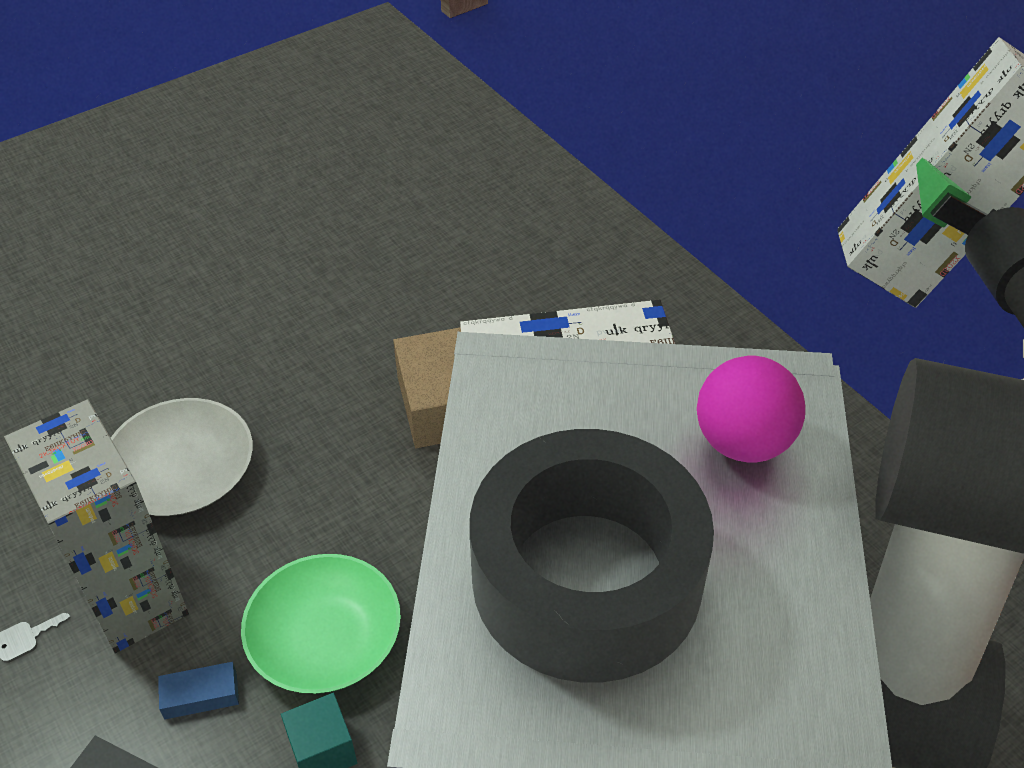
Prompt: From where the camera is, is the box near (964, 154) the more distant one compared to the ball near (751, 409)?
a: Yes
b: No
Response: a

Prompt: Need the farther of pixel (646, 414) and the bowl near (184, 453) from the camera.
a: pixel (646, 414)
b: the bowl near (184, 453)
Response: b

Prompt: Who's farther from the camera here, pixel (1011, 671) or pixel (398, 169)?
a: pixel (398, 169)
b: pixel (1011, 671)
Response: a

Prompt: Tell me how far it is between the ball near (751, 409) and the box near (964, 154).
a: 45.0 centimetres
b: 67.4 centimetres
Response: a

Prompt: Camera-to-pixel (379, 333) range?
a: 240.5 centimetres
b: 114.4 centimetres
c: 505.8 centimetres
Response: b

